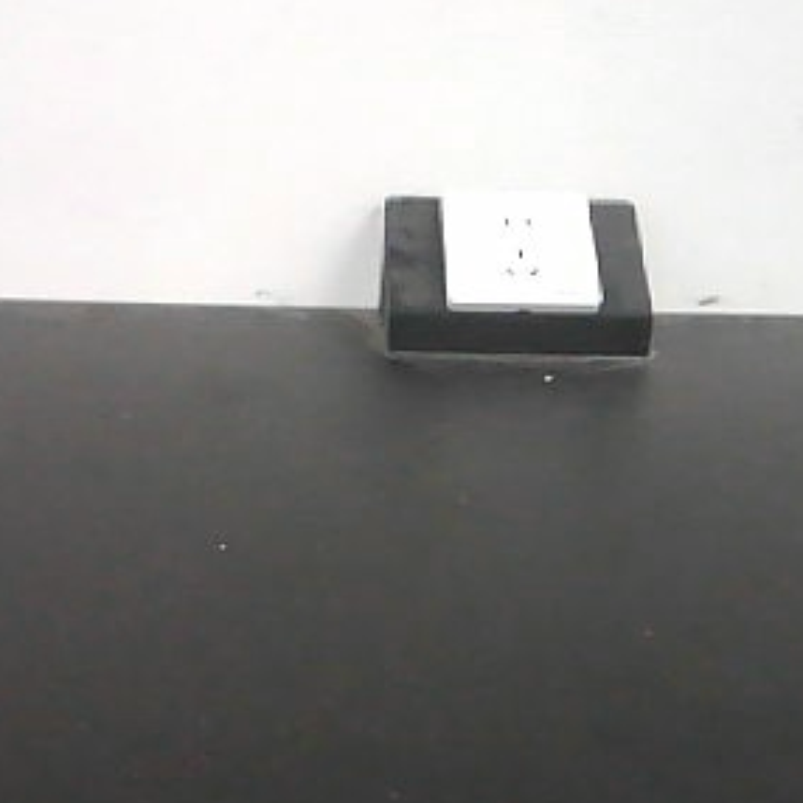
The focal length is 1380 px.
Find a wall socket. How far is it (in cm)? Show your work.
Location: (518, 248)
Opposite edges: (445, 251), (596, 251)
Size in the image = 596 - 445 = 151 px
Physical size ≈ 8.6 cm
Depth = focal length · physical size / size in the image = 1380 · 8.6 / 151 = 78.6 cm
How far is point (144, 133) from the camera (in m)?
0.799
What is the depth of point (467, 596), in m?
0.505
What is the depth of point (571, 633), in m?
0.483
